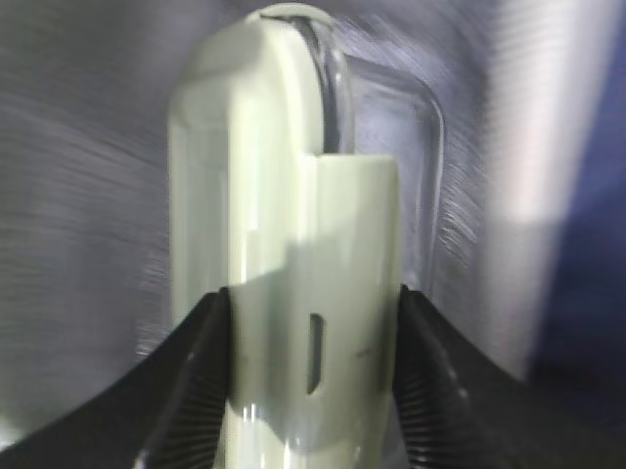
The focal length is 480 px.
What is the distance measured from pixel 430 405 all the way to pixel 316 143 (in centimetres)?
5.3

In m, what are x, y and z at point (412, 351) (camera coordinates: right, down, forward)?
(0.020, 0.027, 0.098)

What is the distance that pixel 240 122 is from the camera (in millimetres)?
100

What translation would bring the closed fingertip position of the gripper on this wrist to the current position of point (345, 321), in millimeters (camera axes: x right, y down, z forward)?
(7, -4, -23)

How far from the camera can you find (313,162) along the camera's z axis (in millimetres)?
92

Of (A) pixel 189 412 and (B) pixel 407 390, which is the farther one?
(B) pixel 407 390

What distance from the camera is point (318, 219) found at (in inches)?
3.68

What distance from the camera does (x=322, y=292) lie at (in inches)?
3.75

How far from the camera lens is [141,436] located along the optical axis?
62mm

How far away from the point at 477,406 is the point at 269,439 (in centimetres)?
5.1

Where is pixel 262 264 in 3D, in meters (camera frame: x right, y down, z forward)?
(-0.011, 0.010, 0.099)

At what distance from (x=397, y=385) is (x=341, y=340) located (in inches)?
0.86

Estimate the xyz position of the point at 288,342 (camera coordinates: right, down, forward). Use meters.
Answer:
(-0.005, 0.026, 0.097)

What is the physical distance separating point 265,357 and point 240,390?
1.1cm

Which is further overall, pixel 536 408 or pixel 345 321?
pixel 345 321

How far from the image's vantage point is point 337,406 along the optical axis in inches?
3.94

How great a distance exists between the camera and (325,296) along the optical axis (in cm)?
9.6

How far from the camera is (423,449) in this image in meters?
0.091

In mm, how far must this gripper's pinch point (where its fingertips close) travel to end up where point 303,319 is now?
26

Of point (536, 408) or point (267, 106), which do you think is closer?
point (536, 408)

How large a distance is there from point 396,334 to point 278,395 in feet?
0.096

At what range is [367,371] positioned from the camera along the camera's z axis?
103mm

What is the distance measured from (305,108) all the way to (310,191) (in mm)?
17
